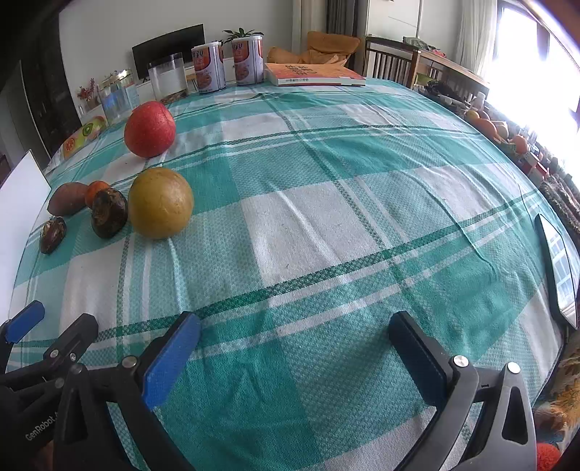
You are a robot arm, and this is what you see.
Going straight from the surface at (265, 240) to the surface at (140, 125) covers 0.192 meters.
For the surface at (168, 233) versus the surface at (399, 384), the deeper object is the surface at (168, 233).
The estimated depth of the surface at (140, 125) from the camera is 0.168 meters.
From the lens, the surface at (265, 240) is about 0.140 meters away.
